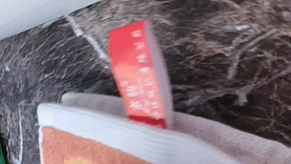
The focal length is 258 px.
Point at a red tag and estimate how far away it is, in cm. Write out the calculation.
Location: (139, 77)
Edges: (124, 26), (158, 125)
Size in the image = sqrt((158 - 124)**2 + (125 - 26)**2) = 105 px
Real size ~ 3.5 cm
Distance from the camera = focal length * real size / size in the image = 258 * 3.5 / 105 = 8.6 cm
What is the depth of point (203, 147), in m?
0.069
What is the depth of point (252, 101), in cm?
8.2
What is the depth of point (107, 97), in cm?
12.3
